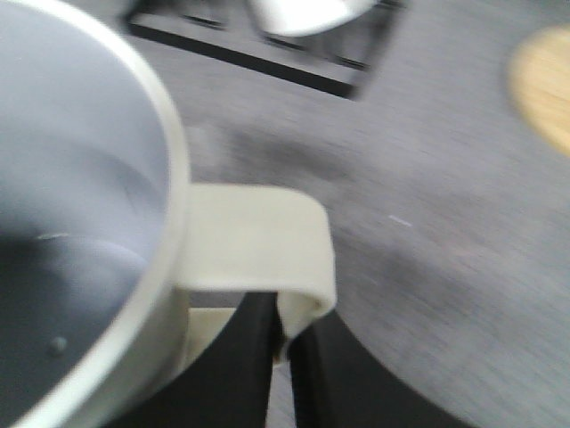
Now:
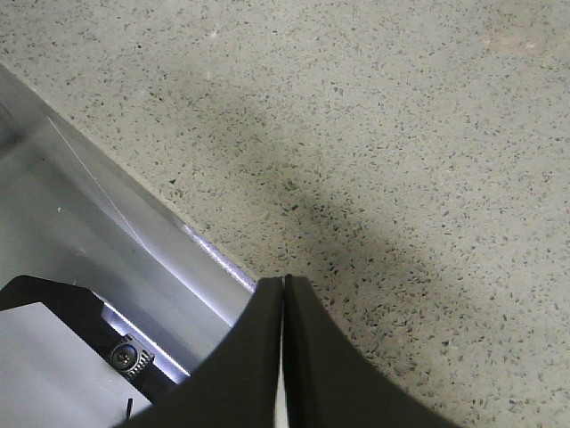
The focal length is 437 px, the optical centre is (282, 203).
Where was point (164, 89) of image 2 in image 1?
out of view
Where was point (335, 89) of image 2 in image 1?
out of view
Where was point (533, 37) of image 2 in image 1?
out of view
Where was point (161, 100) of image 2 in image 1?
out of view
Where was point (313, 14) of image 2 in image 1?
out of view
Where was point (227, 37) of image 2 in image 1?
out of view
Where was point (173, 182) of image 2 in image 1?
out of view
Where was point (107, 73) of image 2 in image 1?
out of view
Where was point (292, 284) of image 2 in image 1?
on the gripper
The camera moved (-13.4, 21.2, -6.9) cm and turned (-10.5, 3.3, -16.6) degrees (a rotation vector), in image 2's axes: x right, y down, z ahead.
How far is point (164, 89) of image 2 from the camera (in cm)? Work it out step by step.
Same point in image 1: out of view, so can't triangulate
Depth: about 25.5 cm
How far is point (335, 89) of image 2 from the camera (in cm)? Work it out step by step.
Same point in image 1: out of view, so can't triangulate
Depth: about 26.4 cm
